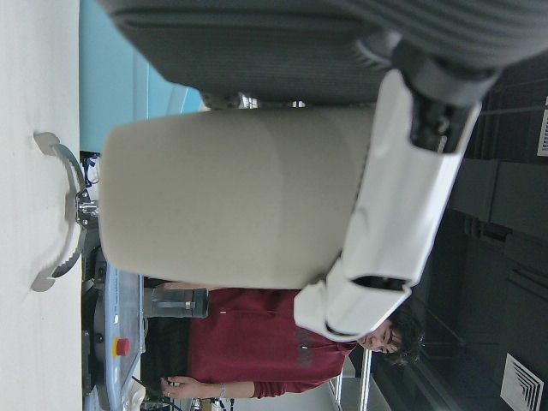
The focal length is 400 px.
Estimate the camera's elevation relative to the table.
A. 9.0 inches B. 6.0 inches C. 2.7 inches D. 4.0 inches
A
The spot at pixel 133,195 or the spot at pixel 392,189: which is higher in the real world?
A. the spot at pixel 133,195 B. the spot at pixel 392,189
B
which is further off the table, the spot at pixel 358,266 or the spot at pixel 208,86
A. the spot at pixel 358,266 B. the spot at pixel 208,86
A
